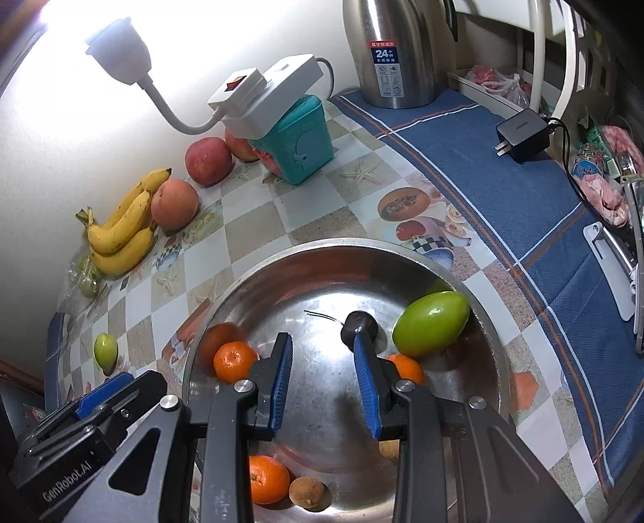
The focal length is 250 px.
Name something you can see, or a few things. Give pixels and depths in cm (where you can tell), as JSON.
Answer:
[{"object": "steel bowl", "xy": [306, 258], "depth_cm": 19.2}, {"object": "dark round fruit", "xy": [359, 327]}, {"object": "steel kettle", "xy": [393, 52]}, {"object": "black charger", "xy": [523, 135]}, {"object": "green fruit", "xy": [430, 324], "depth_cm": 13.2}]

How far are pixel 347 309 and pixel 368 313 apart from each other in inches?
0.65

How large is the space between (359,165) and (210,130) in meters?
0.267

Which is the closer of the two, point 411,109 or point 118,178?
point 411,109

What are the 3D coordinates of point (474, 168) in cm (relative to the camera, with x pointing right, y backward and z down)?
(17.1, -21.7, -12.0)

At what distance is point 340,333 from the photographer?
0.174 m

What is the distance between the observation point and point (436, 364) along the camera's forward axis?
15.3 centimetres

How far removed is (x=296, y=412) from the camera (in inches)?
6.64

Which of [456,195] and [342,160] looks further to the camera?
[342,160]

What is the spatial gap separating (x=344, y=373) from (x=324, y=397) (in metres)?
0.024

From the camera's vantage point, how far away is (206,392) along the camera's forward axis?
0.575 ft

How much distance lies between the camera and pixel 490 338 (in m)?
0.122

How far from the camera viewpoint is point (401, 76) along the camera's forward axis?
254 mm

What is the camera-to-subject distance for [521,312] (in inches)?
5.72

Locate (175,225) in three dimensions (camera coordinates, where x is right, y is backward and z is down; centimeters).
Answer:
(-20.2, -29.6, -7.1)

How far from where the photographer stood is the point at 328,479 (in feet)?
0.452

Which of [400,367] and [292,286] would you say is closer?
[400,367]

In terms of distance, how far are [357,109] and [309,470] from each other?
0.458 metres
